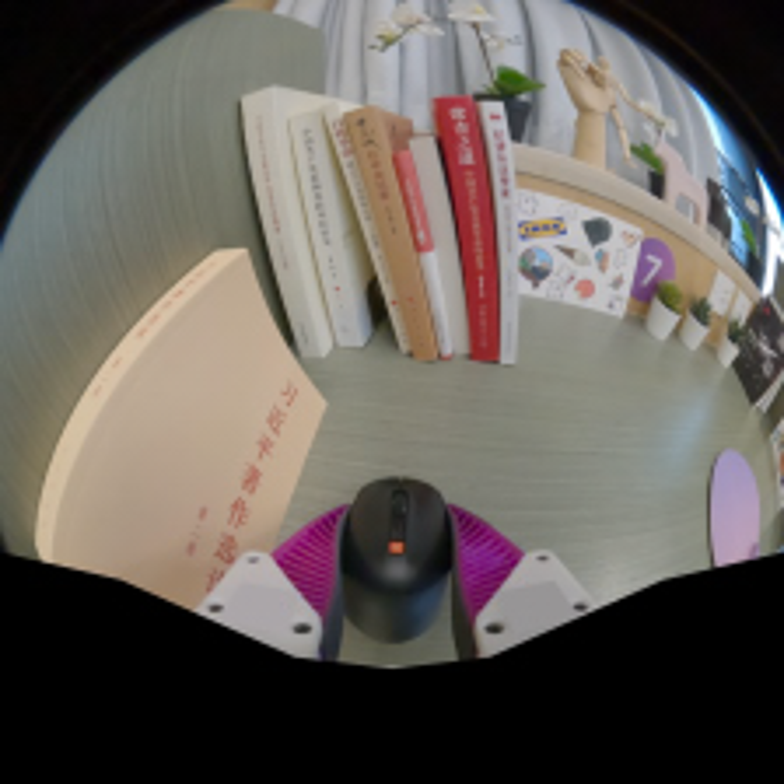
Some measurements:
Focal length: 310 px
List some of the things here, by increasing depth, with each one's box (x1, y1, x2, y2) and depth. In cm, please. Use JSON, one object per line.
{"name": "cream book", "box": [35, 248, 326, 609], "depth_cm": 12.6}
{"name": "brown book", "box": [343, 105, 438, 360], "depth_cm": 15.2}
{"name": "red book", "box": [434, 94, 500, 360], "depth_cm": 15.3}
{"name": "white book", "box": [410, 136, 469, 357], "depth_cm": 16.4}
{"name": "white book", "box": [476, 102, 522, 364], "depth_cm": 16.5}
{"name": "white book", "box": [392, 150, 455, 360], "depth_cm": 17.9}
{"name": "white book", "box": [242, 88, 332, 357], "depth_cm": 23.5}
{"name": "white book", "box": [290, 108, 374, 346], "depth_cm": 23.5}
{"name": "sticker sheet", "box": [514, 189, 644, 318], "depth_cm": 33.4}

